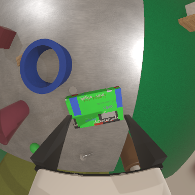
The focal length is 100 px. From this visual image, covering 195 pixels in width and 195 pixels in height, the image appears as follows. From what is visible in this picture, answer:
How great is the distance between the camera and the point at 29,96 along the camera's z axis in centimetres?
20.2

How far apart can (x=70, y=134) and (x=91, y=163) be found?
0.167 metres

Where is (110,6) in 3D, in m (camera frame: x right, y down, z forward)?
(0.028, -0.206, 0.143)

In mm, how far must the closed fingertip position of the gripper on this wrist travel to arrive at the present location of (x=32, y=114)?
192

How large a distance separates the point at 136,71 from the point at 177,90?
4.448ft

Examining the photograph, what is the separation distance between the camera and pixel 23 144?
0.260 meters

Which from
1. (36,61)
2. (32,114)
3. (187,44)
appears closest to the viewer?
(36,61)

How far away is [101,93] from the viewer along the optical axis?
0.188m

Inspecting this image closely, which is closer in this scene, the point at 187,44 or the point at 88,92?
the point at 88,92

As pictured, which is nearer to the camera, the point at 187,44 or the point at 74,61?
the point at 74,61

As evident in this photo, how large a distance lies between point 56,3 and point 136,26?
0.199 m

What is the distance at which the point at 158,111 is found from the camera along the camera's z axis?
111.5 centimetres

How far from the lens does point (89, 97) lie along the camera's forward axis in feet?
0.621

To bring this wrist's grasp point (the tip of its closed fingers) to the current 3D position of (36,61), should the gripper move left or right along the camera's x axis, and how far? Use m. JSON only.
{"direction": "left", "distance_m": 0.138}

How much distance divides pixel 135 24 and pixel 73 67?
0.175m

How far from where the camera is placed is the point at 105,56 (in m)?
0.184

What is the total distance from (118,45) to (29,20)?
9.14 inches

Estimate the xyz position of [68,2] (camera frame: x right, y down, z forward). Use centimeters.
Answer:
(-6.8, -21.9, 13.2)

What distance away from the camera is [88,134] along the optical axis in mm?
247

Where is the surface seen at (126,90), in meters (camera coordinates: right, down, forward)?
(0.066, -0.017, 0.211)

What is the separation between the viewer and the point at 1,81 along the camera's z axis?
0.179m

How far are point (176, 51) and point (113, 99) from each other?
1.350m

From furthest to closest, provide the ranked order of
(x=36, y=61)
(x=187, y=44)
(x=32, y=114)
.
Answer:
(x=187, y=44)
(x=32, y=114)
(x=36, y=61)

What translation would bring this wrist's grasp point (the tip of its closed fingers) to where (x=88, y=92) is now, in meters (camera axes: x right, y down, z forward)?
(-0.020, -0.042, 0.042)

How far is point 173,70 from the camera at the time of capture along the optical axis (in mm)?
933
